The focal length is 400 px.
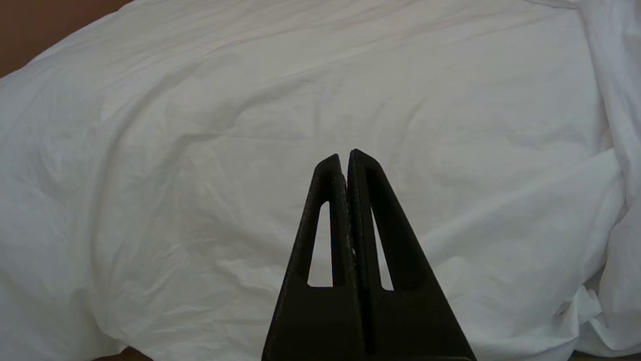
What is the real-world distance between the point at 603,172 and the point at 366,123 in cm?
24.5

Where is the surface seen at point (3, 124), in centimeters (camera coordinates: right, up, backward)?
(-43.7, 7.7, -53.2)

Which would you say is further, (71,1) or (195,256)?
(71,1)

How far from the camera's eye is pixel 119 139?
485 mm

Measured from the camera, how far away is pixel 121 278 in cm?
51.8

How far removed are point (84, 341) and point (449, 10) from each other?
0.745 metres

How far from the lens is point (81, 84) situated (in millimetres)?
531

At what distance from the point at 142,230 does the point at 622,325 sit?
536 millimetres

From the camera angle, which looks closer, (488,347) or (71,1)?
(488,347)

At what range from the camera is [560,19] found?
0.506m

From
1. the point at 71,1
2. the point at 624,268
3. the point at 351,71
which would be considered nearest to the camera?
the point at 624,268

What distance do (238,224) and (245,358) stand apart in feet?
0.611

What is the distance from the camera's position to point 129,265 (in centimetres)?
51.2

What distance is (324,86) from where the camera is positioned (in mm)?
478

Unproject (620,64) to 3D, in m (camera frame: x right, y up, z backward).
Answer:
(0.327, 0.126, -0.436)

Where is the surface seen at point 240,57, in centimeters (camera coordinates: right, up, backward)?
(-10.4, 16.2, -52.0)

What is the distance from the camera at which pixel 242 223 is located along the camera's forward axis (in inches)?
18.36

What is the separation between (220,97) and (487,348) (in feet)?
1.326

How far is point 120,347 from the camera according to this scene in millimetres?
579

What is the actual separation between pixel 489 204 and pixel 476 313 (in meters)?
0.113

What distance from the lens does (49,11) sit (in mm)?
1740

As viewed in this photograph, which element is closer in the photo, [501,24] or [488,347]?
[488,347]

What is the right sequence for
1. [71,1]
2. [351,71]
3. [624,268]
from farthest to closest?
[71,1], [351,71], [624,268]
